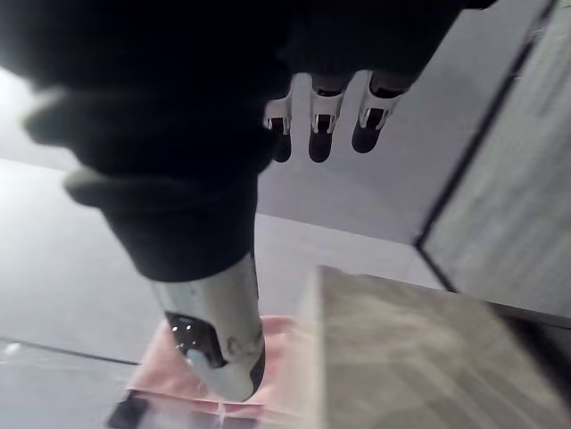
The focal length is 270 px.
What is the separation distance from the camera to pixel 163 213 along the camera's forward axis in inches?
2.46

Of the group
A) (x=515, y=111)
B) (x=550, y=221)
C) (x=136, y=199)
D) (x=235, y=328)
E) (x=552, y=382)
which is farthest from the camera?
(x=515, y=111)

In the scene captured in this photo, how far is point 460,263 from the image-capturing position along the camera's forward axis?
1.017m

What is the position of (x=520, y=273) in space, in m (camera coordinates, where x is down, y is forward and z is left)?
(0.142, 0.774, -0.710)

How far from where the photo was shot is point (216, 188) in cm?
6.5

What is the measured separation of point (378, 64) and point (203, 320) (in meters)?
0.088

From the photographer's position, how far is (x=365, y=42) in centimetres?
6.0

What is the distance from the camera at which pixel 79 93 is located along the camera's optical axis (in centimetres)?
4.7

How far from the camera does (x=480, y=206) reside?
3.192ft

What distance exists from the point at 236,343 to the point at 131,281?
0.921 m

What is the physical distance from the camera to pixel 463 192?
107.6cm

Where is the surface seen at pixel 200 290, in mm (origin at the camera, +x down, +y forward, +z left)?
(18, 75, 22)

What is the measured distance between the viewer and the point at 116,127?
0.051 meters

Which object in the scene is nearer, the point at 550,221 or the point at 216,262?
the point at 216,262

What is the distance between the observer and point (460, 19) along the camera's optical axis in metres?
1.079

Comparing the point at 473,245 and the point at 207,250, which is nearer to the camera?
the point at 207,250

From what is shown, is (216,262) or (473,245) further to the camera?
(473,245)

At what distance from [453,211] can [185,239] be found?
128.9cm

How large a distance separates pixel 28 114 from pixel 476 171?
128.2 centimetres

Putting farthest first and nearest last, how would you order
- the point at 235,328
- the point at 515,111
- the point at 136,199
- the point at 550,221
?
1. the point at 515,111
2. the point at 550,221
3. the point at 235,328
4. the point at 136,199

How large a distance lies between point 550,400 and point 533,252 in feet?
2.550

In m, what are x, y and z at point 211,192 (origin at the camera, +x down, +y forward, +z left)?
(-0.008, 0.065, 0.016)

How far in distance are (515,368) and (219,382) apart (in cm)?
23.5
